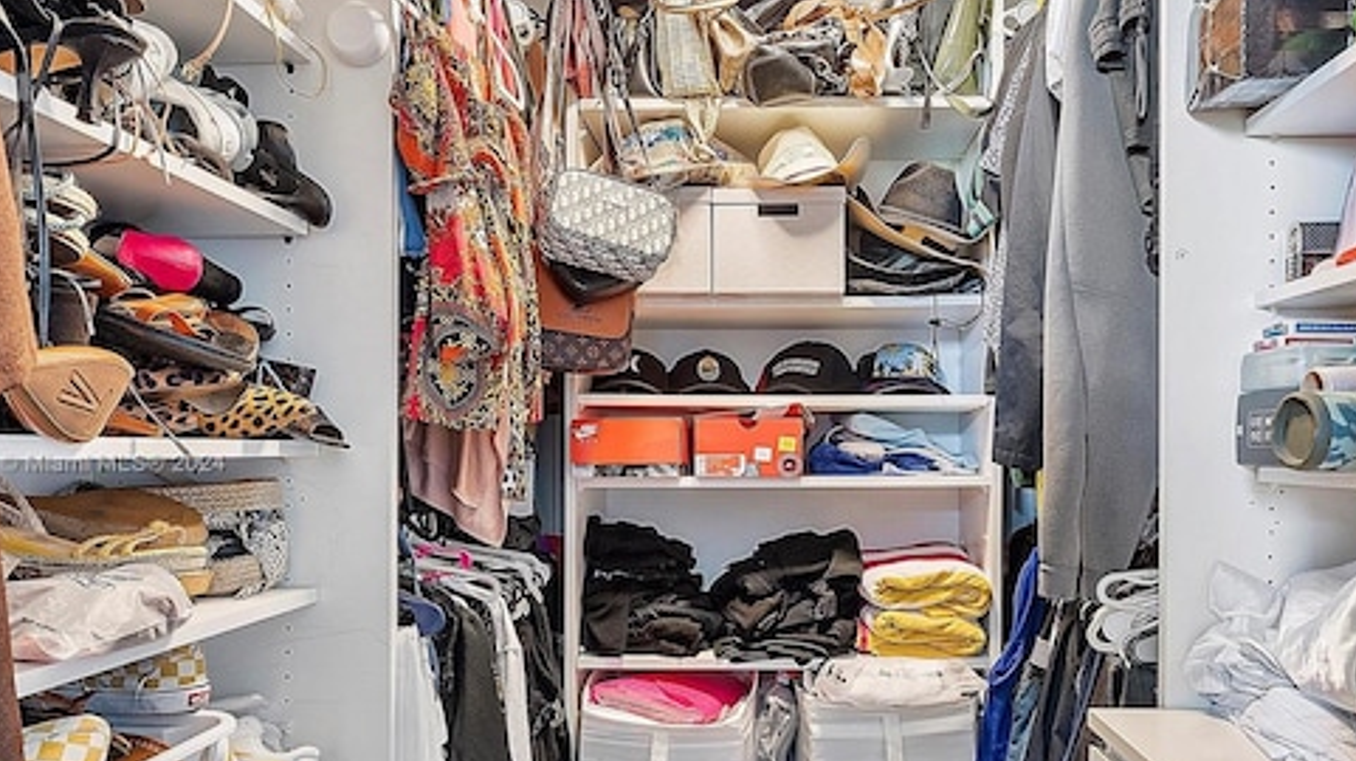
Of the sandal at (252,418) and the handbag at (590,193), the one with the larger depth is the handbag.
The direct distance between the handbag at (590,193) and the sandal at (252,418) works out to 79.4 cm.
